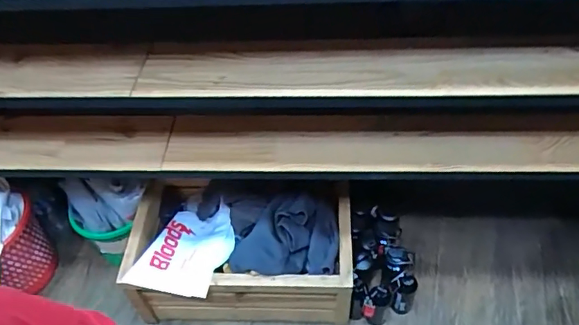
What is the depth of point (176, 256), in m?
1.422
